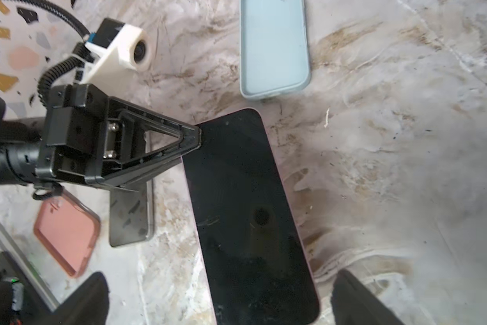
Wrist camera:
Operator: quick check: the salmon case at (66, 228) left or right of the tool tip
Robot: left
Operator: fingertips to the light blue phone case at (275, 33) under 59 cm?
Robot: yes
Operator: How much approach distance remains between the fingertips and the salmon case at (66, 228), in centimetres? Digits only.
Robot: 22.8
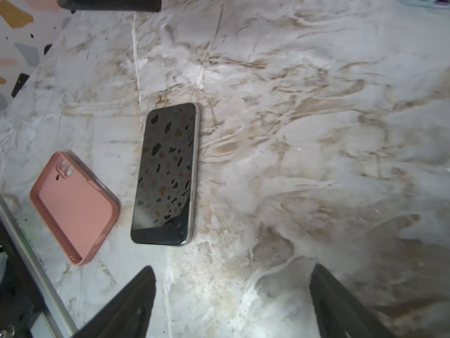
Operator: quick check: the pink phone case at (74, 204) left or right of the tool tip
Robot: left
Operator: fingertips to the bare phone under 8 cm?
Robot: no
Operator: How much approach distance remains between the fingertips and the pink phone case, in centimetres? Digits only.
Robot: 13.4
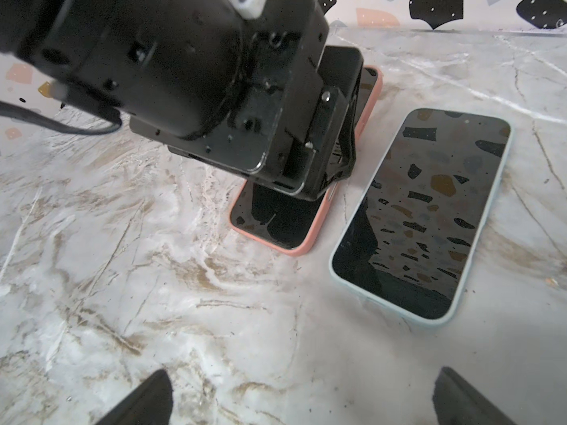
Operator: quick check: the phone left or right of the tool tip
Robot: left
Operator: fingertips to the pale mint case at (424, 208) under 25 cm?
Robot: yes
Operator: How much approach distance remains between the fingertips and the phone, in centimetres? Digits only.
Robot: 11.6
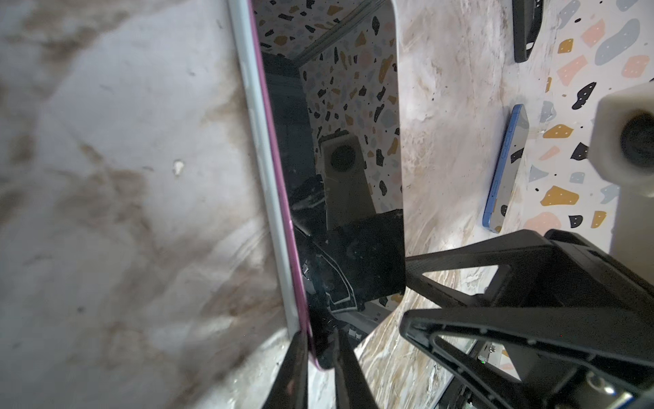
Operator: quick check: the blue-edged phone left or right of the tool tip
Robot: right
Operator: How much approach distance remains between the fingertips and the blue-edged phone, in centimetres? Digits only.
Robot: 21.2
